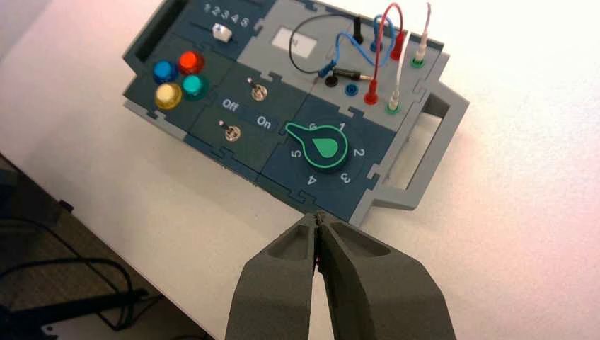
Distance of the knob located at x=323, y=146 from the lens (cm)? 27.7 cm
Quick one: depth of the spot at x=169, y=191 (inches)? 16.4 in
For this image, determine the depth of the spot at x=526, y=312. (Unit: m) 0.287 m
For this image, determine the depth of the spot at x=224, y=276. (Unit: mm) 373 mm
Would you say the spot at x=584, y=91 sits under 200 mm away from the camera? Nope
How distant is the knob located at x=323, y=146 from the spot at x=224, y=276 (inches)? 8.5 in
